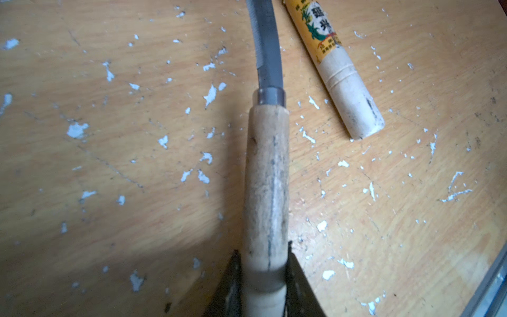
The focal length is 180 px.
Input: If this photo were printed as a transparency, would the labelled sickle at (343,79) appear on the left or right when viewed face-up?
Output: right
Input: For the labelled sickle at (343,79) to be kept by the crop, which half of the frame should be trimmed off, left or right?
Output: left
